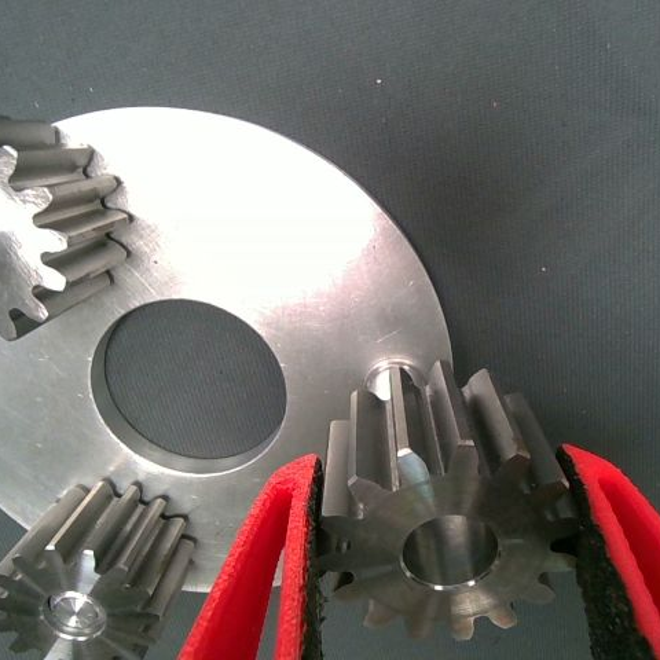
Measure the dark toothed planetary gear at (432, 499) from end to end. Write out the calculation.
Actual size ~ 3.9 cm
Endpoints: (324, 493), (571, 508)
Size in pixels = sqrt((571 - 324)**2 + (508 - 493)**2) = 247 px
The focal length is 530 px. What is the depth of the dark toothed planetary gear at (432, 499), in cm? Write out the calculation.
Depth = focal length * actual size / size in pixels = 530 * 3.9 / 247 = 8.4 cm
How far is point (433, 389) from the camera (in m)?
0.10
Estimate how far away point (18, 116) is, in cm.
11.9
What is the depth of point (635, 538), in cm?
7.6
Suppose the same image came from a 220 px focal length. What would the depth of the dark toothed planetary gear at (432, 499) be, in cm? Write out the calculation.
Depth = focal length * actual size / size in pixels = 220 * 3.9 / 247 = 3.5 cm
